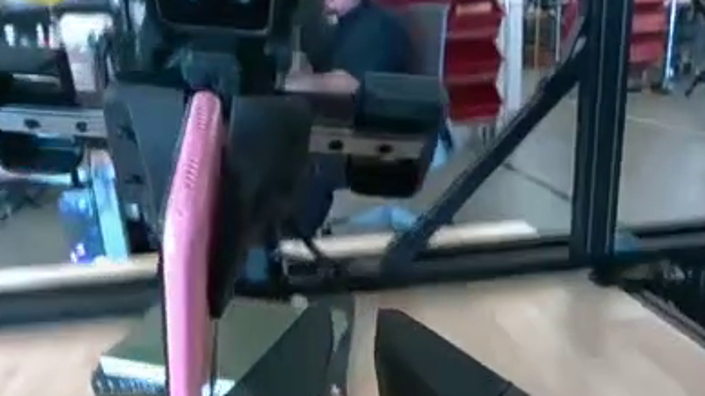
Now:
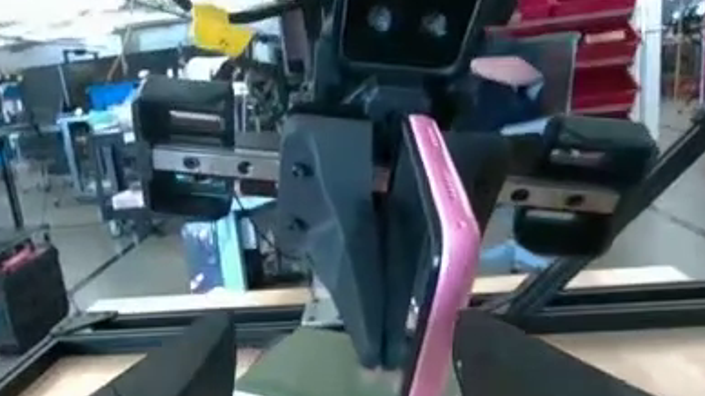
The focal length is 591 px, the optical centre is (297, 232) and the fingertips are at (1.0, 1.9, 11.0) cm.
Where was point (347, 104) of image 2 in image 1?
[169, 67]
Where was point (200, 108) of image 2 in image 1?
[37, 70]
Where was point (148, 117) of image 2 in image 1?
out of view
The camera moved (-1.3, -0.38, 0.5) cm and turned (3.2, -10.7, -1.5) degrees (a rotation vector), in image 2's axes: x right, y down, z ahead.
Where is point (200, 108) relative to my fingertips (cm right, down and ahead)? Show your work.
Match in image 1: (37, 70)
Lens distortion: small, but the shift is too small to rely on once the turn is undone
Estimated depth ≈ 20.9 cm
Right of the camera = (x - centre x) * depth / focal length = (200 - 297) * 20.9 / 591 = -3.4 cm
Down from the camera = (y - centre y) * depth / focal length = (108 - 232) * 20.9 / 591 = -4.4 cm
From the fingertips = (right, down, depth) - fingertips = (-3.4, -4.4, 20.9) - (1.0, 1.9, 11.0) = (-4.4, -6.3, 9.9) cm
Between the fingers? no
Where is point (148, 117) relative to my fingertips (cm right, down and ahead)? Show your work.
Match in image 1: out of view, so can't triangulate
Estimated depth ≈ 20.9 cm
Right of the camera = (x - centre x) * depth / focal length = (148 - 297) * 20.9 / 591 = -5.3 cm
Down from the camera = (y - centre y) * depth / focal length = (117 - 232) * 20.9 / 591 = -4.1 cm
From the fingertips = (right, down, depth) - fingertips = (-5.3, -4.1, 20.9) - (1.0, 1.9, 11.0) = (-6.3, -6.0, 9.9) cm
Between the fingers? no
